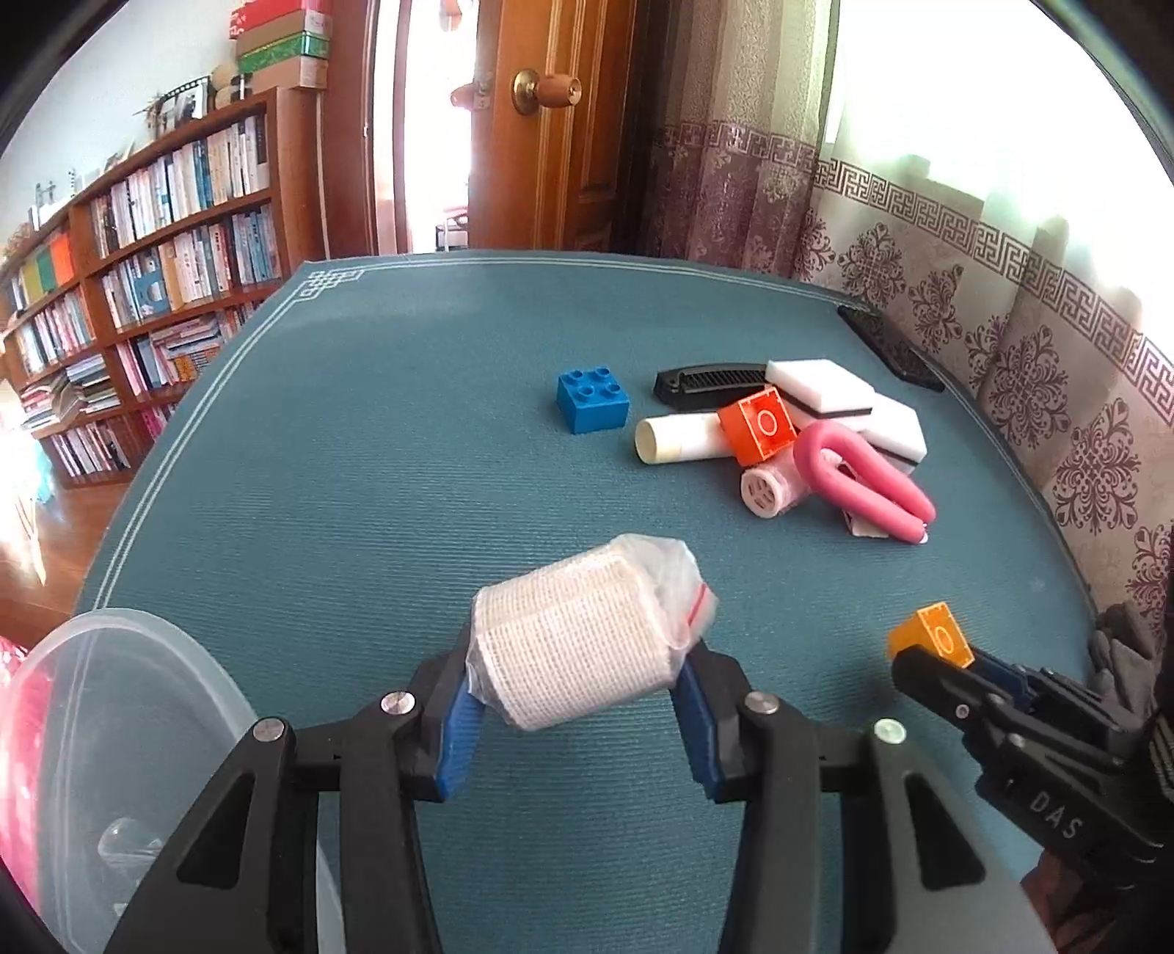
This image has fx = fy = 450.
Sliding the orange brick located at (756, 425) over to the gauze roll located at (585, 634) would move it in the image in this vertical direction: down.
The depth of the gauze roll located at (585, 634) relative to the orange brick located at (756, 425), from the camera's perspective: closer.
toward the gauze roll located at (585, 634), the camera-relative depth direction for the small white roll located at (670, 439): closer
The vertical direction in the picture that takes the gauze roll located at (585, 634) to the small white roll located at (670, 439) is up.
